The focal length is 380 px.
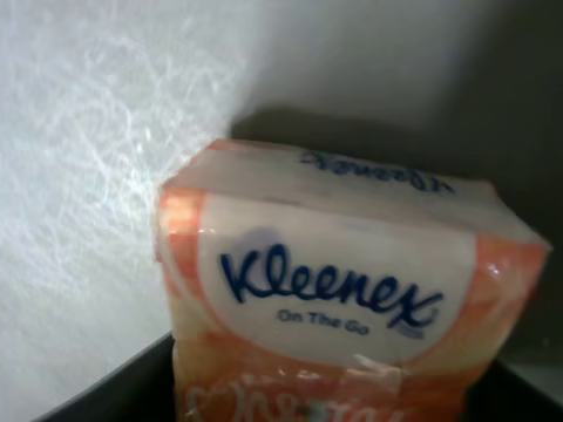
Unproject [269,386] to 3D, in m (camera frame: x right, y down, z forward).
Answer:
(-0.002, 0.029, 0.063)

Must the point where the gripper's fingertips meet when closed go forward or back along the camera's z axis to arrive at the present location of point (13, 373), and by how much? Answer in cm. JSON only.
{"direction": "forward", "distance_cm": 1.9}

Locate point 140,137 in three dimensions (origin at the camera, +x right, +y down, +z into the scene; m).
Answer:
(-0.026, -0.014, 0.073)

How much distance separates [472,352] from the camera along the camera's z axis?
0.182 feet

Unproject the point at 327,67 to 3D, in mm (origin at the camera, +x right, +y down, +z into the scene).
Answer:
(8, -24, 62)

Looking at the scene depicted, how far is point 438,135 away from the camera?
0.212ft

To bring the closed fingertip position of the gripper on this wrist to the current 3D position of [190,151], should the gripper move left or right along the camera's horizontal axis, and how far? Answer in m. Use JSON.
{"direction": "left", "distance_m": 0.024}

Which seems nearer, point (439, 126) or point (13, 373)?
point (439, 126)

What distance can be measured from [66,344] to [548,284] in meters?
0.118

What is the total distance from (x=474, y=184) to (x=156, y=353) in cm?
6.9

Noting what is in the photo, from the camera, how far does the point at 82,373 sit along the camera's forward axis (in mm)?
110

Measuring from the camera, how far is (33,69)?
0.070 metres

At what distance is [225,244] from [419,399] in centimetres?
4.1

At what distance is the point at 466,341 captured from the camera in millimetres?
55

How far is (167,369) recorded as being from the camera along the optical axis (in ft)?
0.250

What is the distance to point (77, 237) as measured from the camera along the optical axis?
0.285 ft

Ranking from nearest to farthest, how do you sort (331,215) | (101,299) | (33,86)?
(331,215)
(33,86)
(101,299)

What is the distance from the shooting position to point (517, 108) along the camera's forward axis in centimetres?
6.1

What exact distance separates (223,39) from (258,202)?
29mm

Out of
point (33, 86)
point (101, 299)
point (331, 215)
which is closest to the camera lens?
point (331, 215)

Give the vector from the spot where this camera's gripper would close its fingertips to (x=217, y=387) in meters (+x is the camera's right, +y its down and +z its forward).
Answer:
(-0.018, -0.004, -0.030)

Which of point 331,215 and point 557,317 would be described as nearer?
point 331,215

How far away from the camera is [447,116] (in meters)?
0.063

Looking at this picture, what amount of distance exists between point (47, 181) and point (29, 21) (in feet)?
0.098

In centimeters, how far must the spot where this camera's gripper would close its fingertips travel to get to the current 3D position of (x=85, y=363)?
6.2

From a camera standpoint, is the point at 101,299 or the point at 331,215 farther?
the point at 101,299

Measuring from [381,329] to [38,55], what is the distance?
0.239 feet
